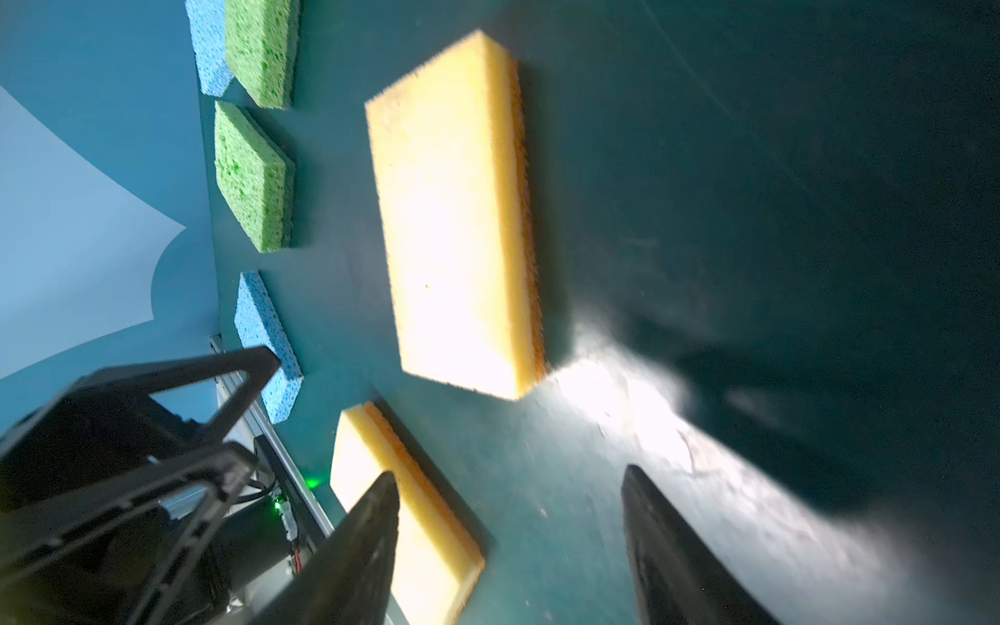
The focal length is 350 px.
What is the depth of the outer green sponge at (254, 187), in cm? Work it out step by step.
Real span ≈ 9.5 cm
Endpoints: (253, 122), (256, 248)
Span in pixels = √((256 - 253)² + (248 - 122)²) = 126 px
Distance = focal length × real span / span in pixels = 350 × 9.5 / 126 = 26.4 cm
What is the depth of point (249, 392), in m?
0.175
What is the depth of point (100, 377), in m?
0.153
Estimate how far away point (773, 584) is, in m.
0.099
